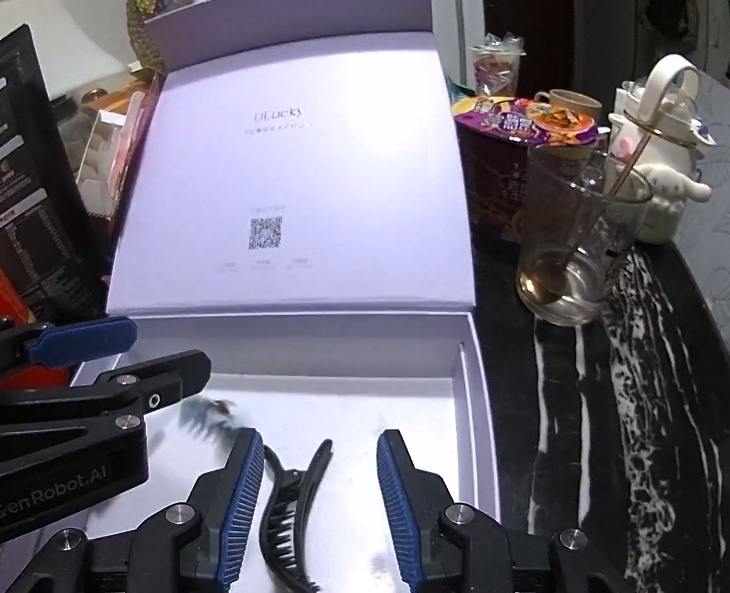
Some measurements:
the surface at x=295, y=534 camera range (cm) = 15.6
the surface at x=543, y=549 depth (cm) = 6.9
the surface at x=103, y=222 vs the surface at x=15, y=135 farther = surface at x=103, y=222
the surface at x=388, y=339 depth from viewpoint (cm) = 20.7
the surface at x=388, y=339 distance from the surface at x=543, y=549 (cm) = 14.5
distance from camera to the surface at x=70, y=218 (cm) = 23.7
depth to the surface at x=546, y=142 (cm) = 24.5
true distance the surface at x=295, y=534 to the surface at x=546, y=142 (cm) = 29.2
